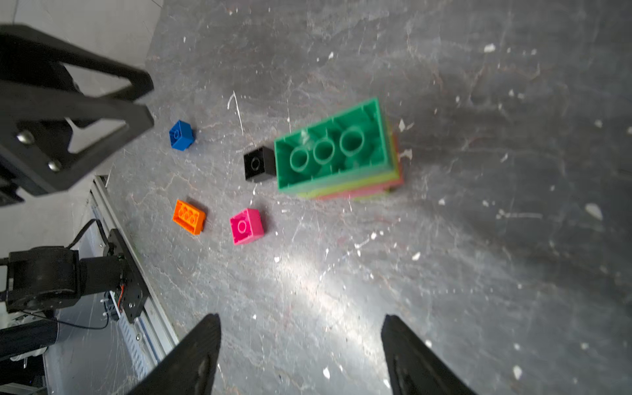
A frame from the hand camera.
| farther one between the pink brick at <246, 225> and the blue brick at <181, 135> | the blue brick |
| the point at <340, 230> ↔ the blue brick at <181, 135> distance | 11 inches |
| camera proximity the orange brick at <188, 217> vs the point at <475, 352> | the point at <475, 352> |
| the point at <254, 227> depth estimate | 10 inches |
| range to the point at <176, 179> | 15 inches |
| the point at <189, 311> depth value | 13 inches |
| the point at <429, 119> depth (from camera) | 7 inches |
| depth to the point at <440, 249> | 7 inches |
